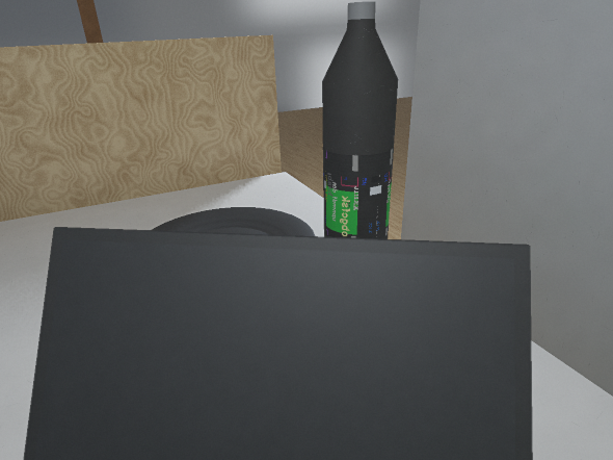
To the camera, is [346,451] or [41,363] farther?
[41,363]

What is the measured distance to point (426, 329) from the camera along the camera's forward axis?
241 mm

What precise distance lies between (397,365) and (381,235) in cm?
30.7

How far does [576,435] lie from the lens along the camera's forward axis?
0.316 metres

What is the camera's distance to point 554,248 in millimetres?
760

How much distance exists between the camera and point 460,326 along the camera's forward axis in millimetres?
239

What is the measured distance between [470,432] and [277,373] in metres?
0.114

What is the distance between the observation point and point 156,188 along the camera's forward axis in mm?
884

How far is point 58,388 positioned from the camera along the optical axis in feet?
0.876

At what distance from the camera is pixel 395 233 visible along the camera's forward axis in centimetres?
198.4

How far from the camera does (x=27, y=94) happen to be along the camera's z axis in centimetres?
72.4

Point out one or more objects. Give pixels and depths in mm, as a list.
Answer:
- bottle [358,131]: 466 mm

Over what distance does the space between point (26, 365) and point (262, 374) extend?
0.296 meters

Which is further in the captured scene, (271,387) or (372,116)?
(372,116)

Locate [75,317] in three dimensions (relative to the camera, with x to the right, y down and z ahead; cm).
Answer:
(-15.6, 5.9, 27.3)

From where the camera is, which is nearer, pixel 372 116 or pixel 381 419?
pixel 381 419

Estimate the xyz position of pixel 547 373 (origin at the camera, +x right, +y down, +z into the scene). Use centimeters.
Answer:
(21.9, 13.0, 37.4)

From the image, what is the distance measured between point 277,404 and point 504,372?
0.435 feet
